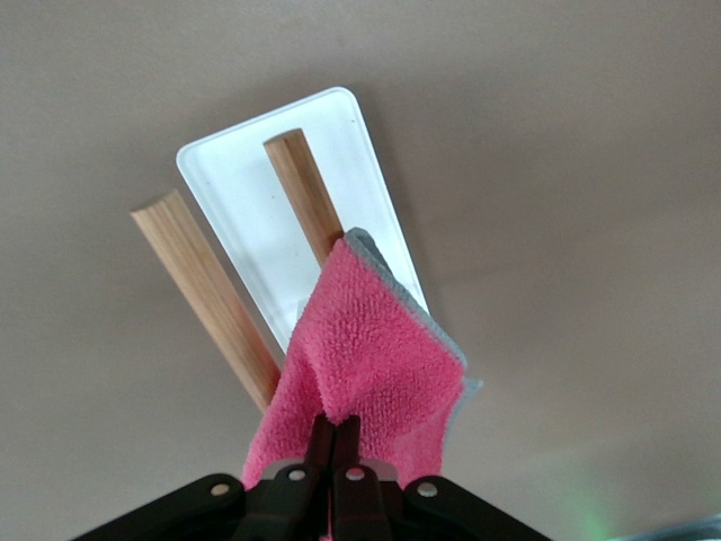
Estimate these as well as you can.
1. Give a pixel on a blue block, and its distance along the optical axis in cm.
can't see any blue block
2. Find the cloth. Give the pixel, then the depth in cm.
x=366, y=366, 16 cm
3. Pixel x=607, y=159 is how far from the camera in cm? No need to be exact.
27
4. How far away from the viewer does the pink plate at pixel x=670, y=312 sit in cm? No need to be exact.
no pink plate visible
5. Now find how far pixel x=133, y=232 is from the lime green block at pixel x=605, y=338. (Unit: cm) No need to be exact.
not in this picture
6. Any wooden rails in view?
yes
